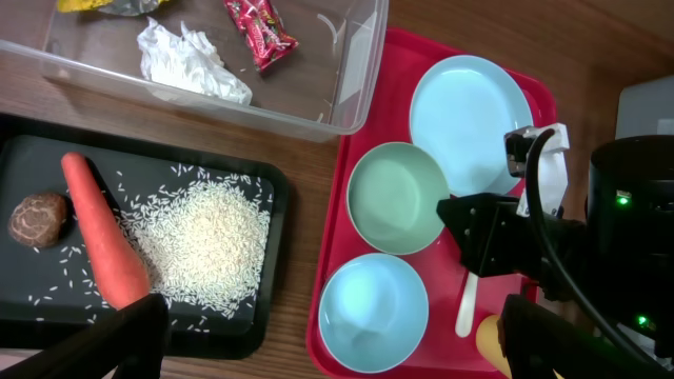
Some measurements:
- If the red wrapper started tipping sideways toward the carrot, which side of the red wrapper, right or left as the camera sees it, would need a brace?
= left
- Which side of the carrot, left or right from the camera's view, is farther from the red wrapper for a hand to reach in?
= left
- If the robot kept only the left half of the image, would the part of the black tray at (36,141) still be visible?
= yes
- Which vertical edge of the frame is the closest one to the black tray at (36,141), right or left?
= left
